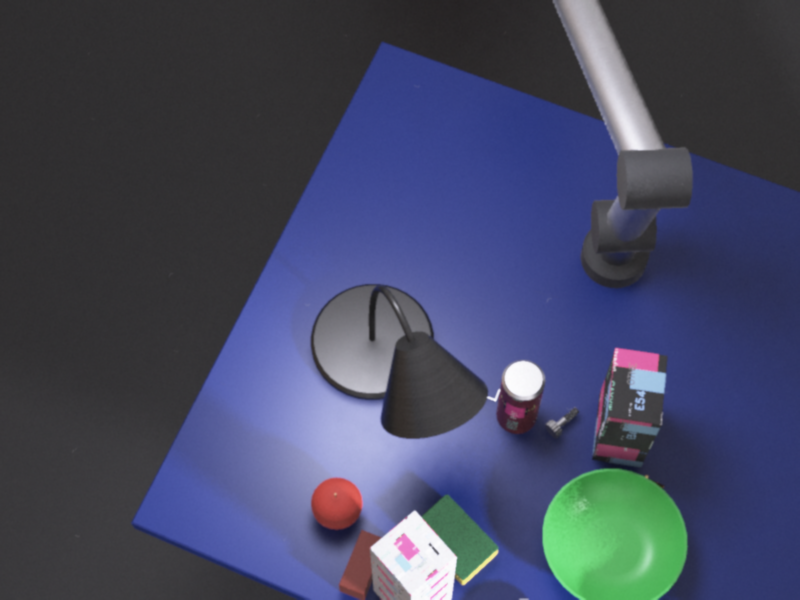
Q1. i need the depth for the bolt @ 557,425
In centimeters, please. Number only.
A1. 186

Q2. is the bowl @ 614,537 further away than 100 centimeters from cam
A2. Yep.

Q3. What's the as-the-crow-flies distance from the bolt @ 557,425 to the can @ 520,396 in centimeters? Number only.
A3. 12

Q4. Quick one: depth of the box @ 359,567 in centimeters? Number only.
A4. 177

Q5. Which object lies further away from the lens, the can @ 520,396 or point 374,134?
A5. point 374,134

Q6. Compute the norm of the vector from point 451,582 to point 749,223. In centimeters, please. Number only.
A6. 68

